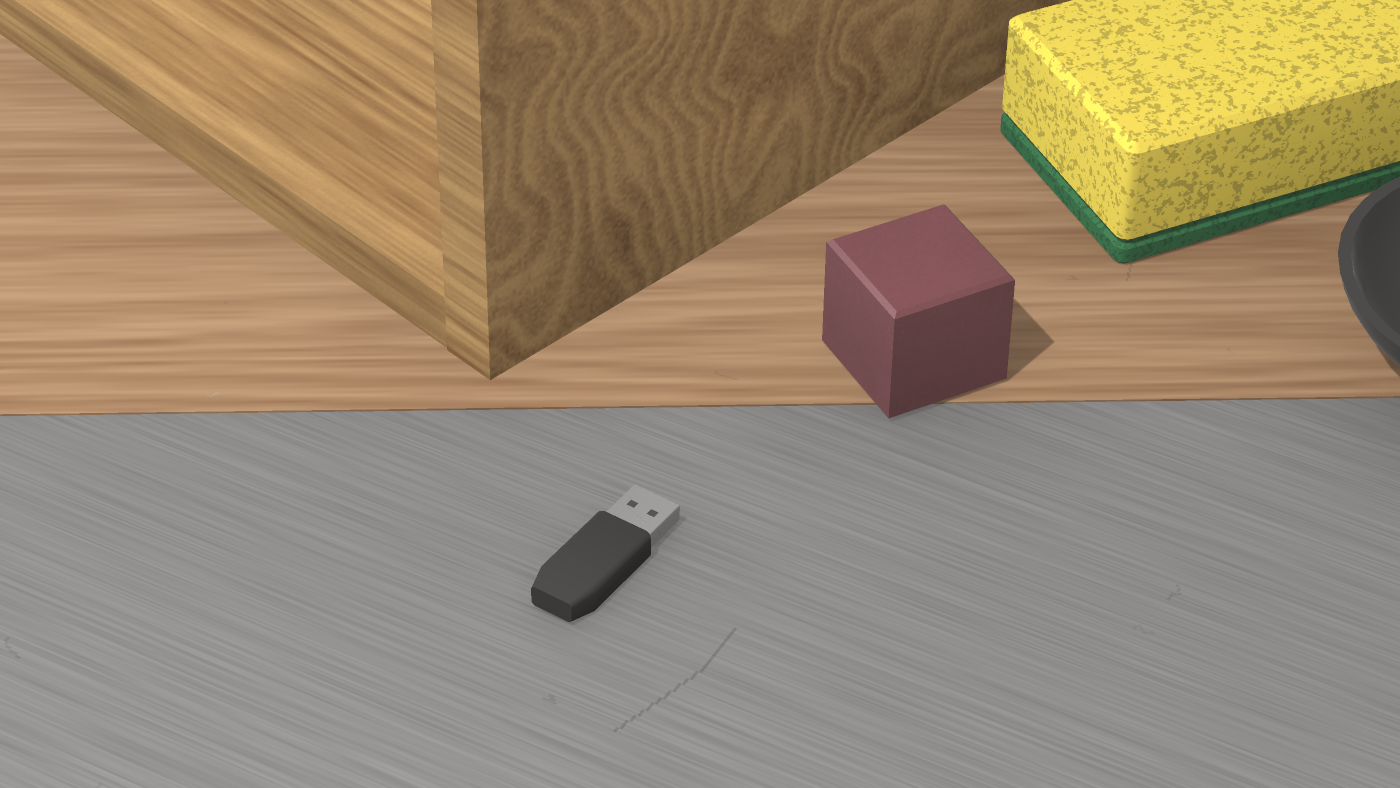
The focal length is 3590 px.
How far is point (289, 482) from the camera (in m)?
0.787
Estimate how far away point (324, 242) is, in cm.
84.1
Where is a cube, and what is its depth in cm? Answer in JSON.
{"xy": [917, 310], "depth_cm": 78.6}
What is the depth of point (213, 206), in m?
0.861
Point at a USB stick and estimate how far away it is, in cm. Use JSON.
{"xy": [603, 554], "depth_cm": 76.0}
